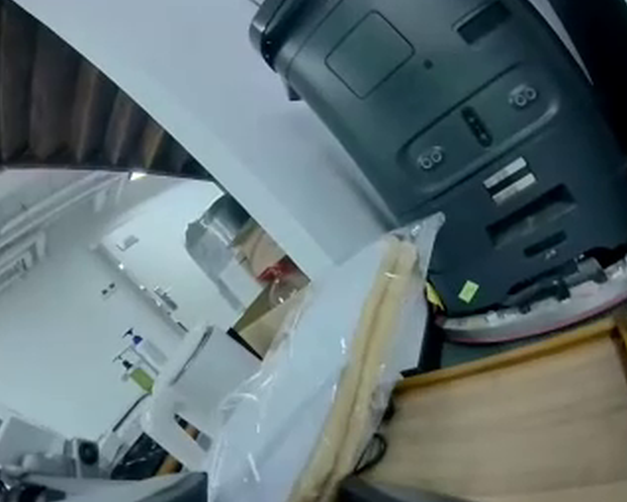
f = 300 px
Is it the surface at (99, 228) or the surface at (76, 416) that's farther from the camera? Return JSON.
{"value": "surface at (99, 228)"}

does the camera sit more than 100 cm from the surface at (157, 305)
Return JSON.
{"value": true}

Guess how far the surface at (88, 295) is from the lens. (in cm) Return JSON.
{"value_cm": 271}

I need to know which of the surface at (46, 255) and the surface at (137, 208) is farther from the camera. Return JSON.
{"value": "surface at (137, 208)"}

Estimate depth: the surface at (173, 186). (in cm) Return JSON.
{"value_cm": 414}

